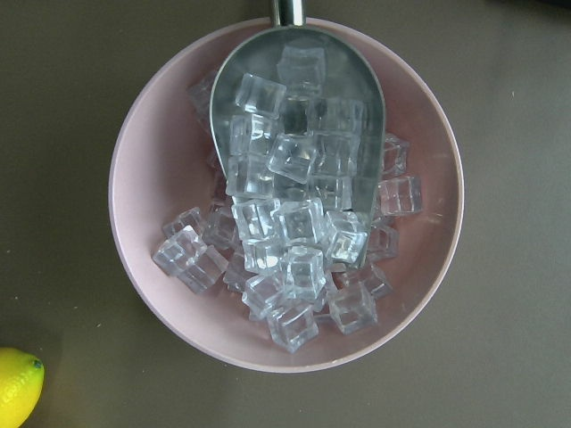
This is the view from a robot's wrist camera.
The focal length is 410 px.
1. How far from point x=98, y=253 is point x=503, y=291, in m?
0.328 m
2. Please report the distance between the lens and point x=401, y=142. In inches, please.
10.9 in
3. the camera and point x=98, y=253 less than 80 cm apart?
yes
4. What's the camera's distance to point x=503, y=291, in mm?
324 mm
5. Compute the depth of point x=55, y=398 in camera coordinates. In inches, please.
13.6 in
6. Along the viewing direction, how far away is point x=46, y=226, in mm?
343 mm
